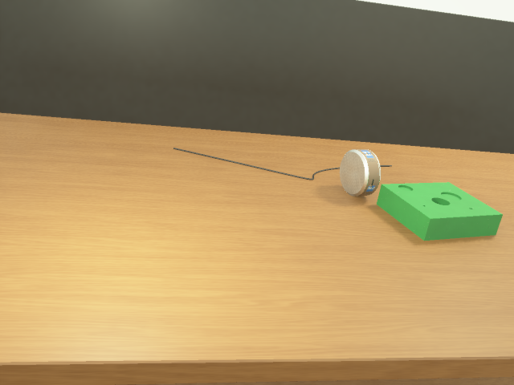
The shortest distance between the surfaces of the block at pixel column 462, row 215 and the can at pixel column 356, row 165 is 5 mm.
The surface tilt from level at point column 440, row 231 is 90 degrees.
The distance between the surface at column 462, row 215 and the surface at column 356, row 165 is 201 mm.
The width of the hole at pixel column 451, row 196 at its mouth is 36 mm.
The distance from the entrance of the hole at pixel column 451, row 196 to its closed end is 4 mm.
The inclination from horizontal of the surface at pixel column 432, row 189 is 0 degrees.
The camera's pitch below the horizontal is 23 degrees.
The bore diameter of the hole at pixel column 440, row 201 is 31 mm.
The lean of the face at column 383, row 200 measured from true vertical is 0 degrees.
